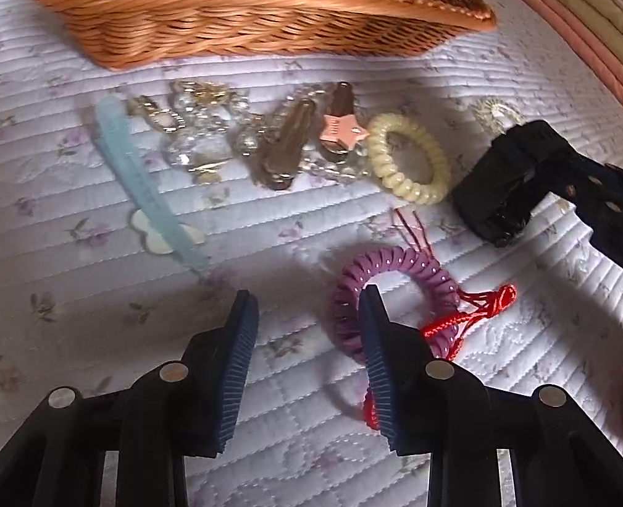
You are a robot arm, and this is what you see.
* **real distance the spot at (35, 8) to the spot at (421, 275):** 273 mm
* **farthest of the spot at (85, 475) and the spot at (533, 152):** The spot at (533, 152)
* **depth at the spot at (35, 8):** 155 mm
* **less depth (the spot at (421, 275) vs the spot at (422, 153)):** The spot at (421, 275)
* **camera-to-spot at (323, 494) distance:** 107 mm
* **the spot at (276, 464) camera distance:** 109 mm
